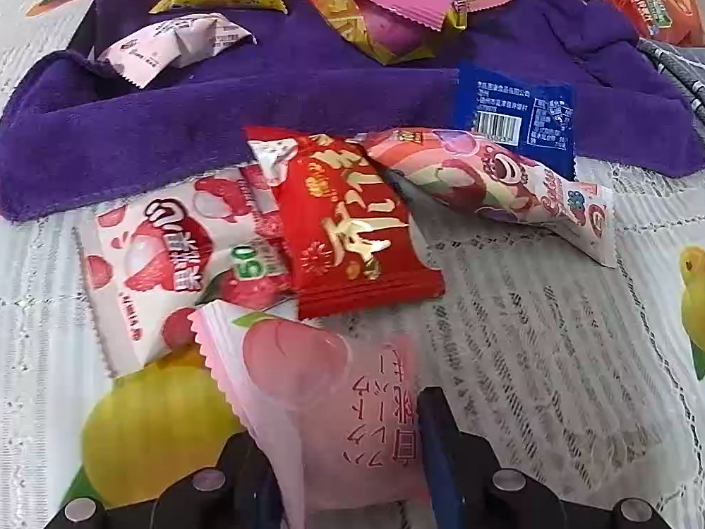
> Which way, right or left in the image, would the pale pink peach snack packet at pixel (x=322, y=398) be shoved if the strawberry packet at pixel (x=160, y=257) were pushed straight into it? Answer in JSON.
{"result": "right"}
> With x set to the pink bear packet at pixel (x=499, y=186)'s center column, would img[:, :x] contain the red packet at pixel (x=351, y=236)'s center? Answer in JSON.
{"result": "yes"}
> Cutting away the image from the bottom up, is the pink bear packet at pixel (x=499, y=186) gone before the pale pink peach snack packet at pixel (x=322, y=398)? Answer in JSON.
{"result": "no"}
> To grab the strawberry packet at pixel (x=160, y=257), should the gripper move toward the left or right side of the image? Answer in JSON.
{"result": "left"}
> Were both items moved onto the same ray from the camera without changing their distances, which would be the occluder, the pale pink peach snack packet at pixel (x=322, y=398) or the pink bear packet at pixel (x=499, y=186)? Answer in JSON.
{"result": "the pale pink peach snack packet"}
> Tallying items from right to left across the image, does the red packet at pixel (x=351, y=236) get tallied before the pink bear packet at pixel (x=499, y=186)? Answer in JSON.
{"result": "no"}
